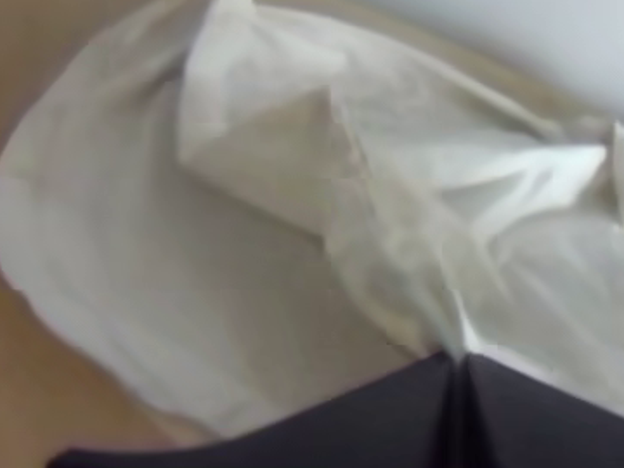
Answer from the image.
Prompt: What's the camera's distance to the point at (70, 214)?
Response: 292 millimetres

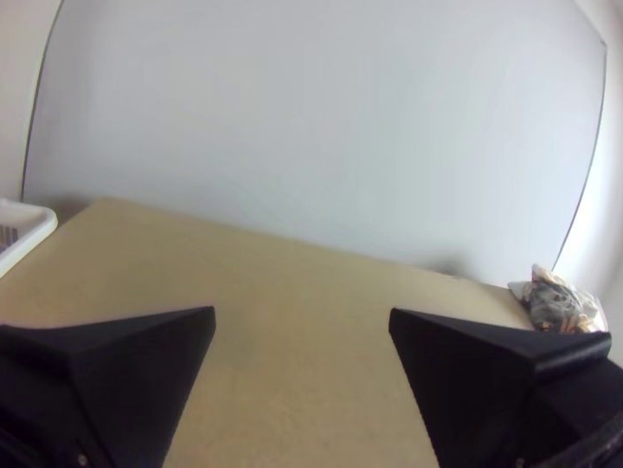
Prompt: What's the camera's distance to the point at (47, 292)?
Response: 214 millimetres

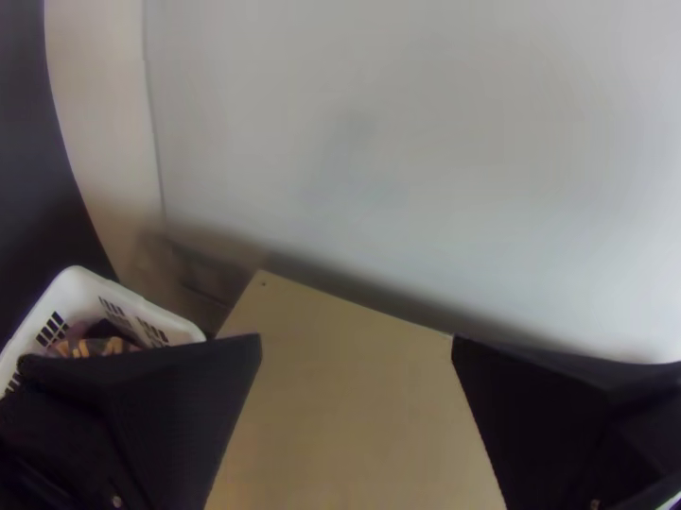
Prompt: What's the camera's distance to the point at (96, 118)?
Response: 668 millimetres

